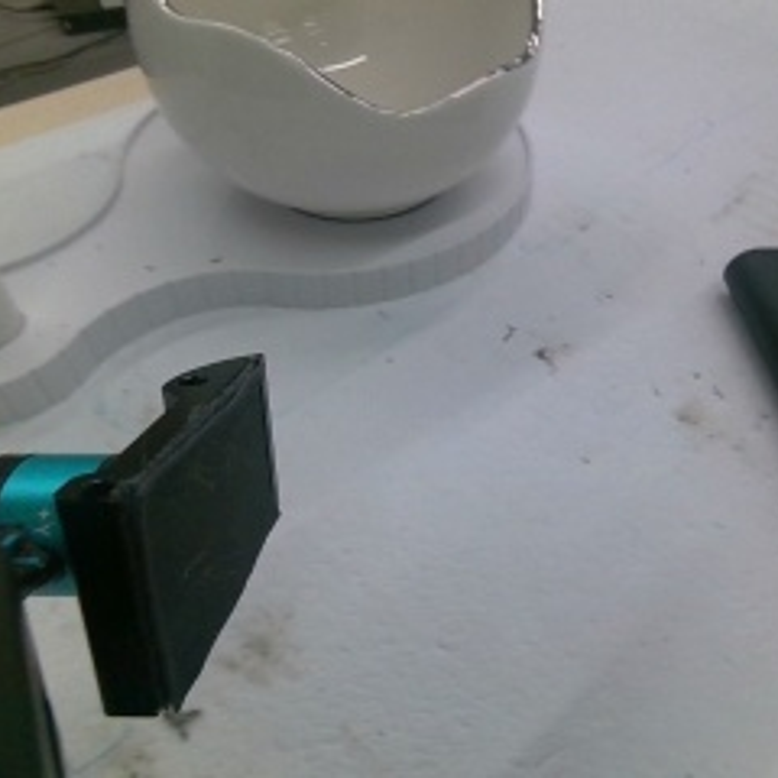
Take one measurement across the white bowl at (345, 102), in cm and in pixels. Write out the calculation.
Actual size ≈ 11.5 cm
Edges: (163, 108), (523, 108)
Size in pixels = 523 − 163 = 360 px
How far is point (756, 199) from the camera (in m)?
0.306
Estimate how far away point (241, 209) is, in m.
0.262
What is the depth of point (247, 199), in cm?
26.6
